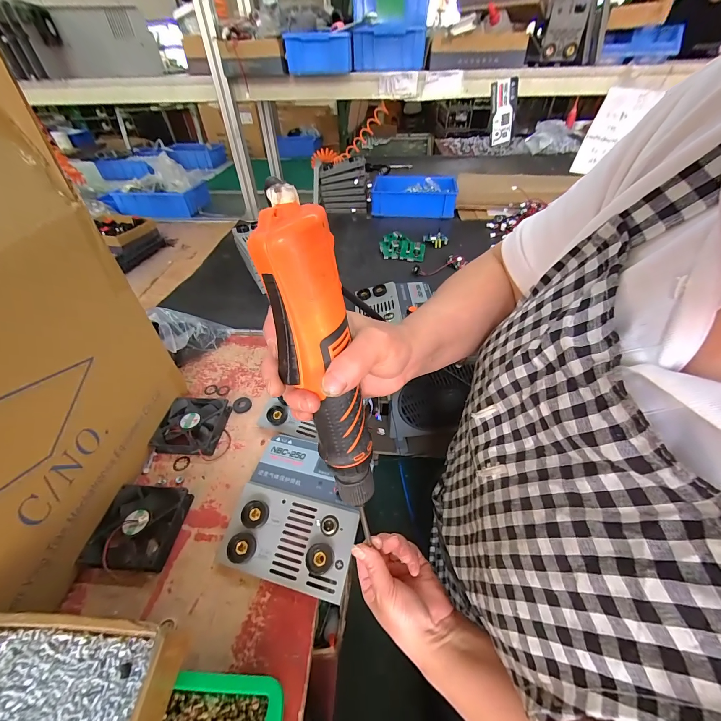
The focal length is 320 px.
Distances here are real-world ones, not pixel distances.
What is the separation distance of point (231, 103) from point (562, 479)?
1.25m

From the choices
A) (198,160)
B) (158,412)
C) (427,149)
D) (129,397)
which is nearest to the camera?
(129,397)

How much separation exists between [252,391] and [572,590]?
1.707ft

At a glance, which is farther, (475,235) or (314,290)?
(475,235)

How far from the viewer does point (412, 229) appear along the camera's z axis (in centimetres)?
106.7

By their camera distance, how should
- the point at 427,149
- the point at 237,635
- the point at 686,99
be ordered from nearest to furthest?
the point at 686,99, the point at 237,635, the point at 427,149

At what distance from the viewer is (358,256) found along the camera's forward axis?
952 millimetres

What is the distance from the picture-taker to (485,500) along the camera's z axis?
0.23 metres

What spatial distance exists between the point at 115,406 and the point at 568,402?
50.5 cm

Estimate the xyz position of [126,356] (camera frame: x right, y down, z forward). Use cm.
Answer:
(-32.3, -0.6, 43.7)

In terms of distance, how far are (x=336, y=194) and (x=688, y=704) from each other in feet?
4.21

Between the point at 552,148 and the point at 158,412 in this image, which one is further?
the point at 552,148

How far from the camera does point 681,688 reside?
0.391ft

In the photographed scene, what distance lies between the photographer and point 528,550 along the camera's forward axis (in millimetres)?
182

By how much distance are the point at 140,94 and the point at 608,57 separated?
1.34 metres

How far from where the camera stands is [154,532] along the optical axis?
1.337 ft

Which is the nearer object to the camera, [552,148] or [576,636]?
[576,636]

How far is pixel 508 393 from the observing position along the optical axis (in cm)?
23.0

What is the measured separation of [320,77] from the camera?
88.7cm

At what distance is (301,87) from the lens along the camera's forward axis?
913 millimetres

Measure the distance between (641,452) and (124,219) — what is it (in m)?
1.44

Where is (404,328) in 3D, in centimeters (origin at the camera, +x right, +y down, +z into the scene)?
(3.4, -2.5, 24.4)

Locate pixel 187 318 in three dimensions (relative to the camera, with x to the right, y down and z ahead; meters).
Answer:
(-0.336, -0.082, 0.616)
